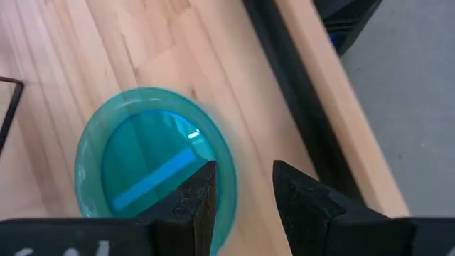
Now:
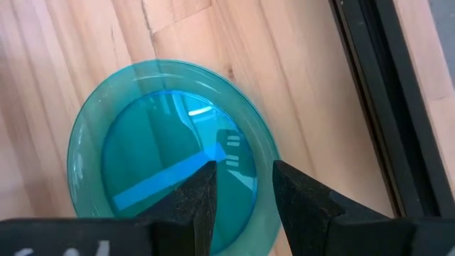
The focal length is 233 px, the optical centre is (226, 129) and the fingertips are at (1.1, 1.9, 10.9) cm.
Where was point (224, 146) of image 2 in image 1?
[194, 152]
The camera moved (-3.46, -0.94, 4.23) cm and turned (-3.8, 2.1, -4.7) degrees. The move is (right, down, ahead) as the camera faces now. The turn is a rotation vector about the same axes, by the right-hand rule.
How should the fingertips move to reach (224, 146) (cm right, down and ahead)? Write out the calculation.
Same point in image 1: (194, 152)
Lens distortion: small
Without the rotation = (194, 152) rotated by (3.8, -2.1, 4.7) degrees = (184, 134)
Parallax in x = 184 - 224 = -40 px
Pixels from centre = 184 - 226 = -42 px
Depth = (focal length × move right - pixels from centre × move ahead) / parallax = (233 × (-3.46) - (-42) × 4.23) / (-40) = (-806.18 - (-177.66)) / (-40) = -628.52 / (-40) = 15.7 cm
Right of the camera = (x - centre x) × depth / focal length = (224 - 226) × 15.7 / 233 = -0.1 cm
Down from the camera = (y - centre y) × depth / focal length = (146 - 129) × 15.7 / 233 = 1.1 cm
Offset = (right, down, depth) - fingertips = (-0.1, 1.1, 15.7) - (1.1, 1.9, 10.9) = (-1.2, -0.8, 4.8) cm
Would the fingertips close on that exact spot? no
